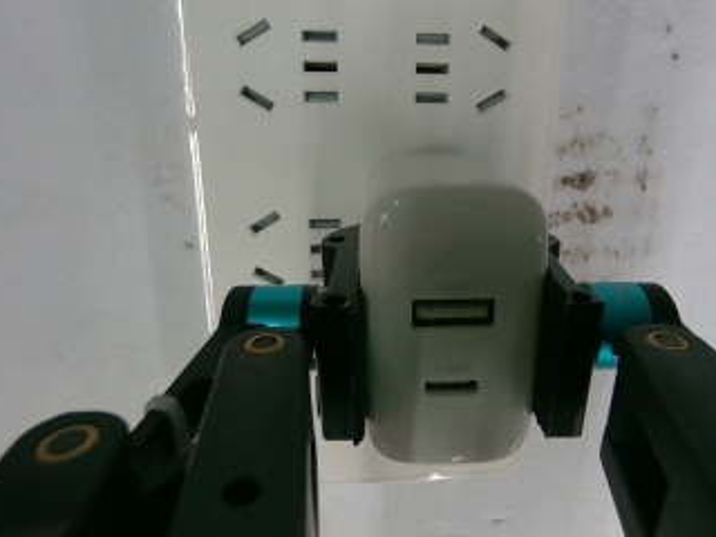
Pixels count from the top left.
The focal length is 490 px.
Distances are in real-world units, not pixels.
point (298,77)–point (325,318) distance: 2 inches.
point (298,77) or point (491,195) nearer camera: Point (491,195).
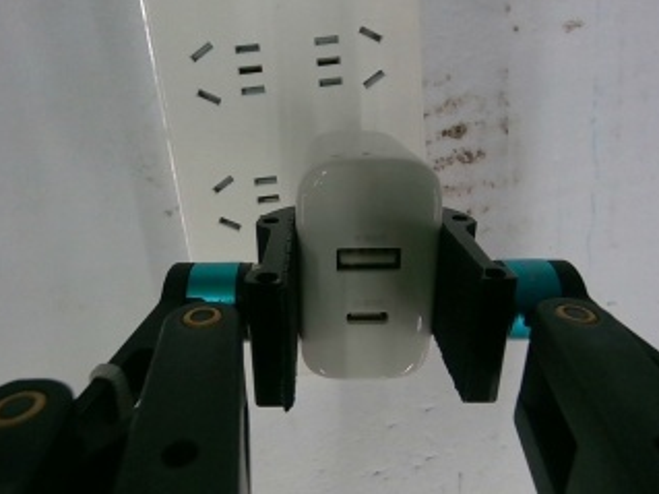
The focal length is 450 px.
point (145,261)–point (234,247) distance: 2 inches.
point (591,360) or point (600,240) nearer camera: Point (591,360).
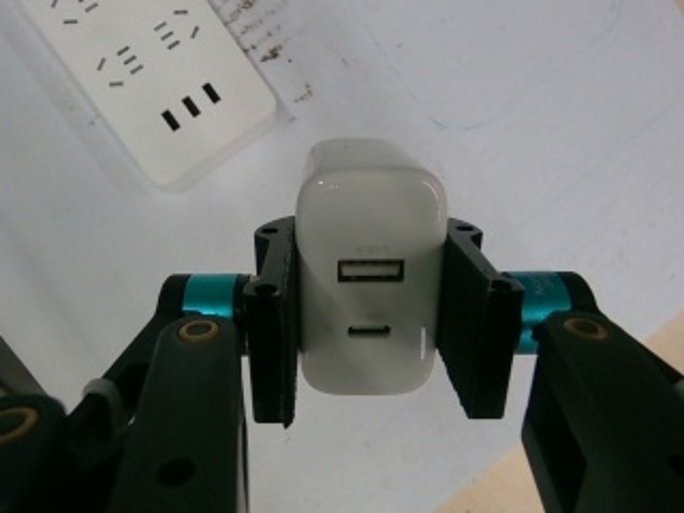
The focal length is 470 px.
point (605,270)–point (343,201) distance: 12 inches.
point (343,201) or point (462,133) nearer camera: Point (343,201).
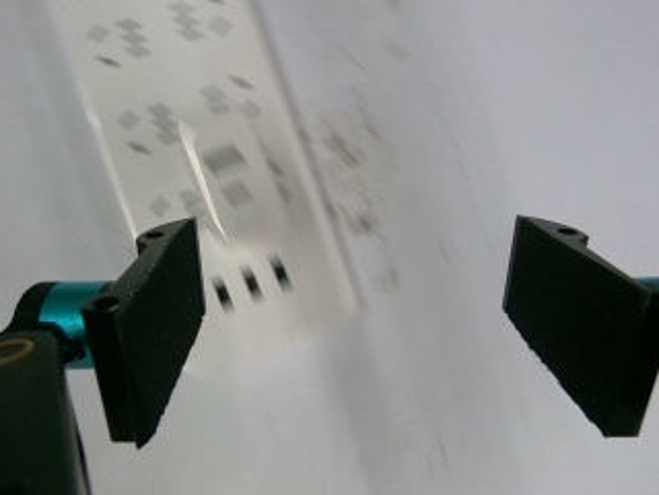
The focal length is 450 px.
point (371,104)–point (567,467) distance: 9 inches.
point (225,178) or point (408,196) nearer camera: Point (225,178).
